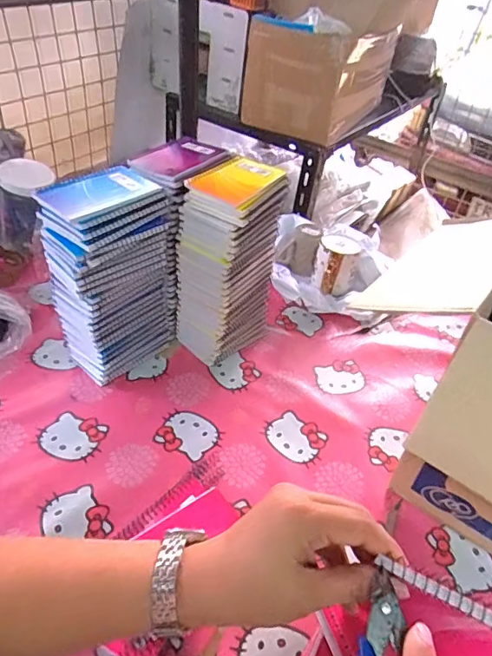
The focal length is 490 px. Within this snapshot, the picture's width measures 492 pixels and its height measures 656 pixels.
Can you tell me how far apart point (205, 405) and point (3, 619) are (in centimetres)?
44.8

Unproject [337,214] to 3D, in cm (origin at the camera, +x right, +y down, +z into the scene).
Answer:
(23.8, -29.3, 127.6)

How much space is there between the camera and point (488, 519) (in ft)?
1.856

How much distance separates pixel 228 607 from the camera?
0.287 m

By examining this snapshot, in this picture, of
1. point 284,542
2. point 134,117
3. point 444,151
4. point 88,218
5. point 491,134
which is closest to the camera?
point 284,542

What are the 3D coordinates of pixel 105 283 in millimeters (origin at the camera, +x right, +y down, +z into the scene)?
(-181, -58, 636)

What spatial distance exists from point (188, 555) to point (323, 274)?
0.669 m

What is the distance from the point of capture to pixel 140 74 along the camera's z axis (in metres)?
1.208

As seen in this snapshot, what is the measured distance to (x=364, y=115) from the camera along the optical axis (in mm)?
1228

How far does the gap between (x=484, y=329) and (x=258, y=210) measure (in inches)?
13.06

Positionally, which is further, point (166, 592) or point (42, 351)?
point (42, 351)

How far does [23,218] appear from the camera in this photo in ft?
3.095

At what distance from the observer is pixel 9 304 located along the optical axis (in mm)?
757

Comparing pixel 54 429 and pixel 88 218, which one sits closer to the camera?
pixel 88 218

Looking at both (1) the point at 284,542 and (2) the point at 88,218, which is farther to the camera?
(2) the point at 88,218

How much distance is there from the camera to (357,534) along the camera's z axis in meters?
0.282

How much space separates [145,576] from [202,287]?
0.475 meters

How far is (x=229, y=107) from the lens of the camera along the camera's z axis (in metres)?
1.173

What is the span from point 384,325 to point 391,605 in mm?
661

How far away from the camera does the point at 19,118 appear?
1.044m

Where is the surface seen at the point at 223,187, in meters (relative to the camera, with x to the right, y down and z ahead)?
(-0.030, -0.187, 0.657)

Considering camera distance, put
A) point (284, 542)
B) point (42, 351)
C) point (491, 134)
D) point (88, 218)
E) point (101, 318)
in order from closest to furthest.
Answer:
point (284, 542), point (88, 218), point (101, 318), point (42, 351), point (491, 134)

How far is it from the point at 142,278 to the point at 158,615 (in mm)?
475
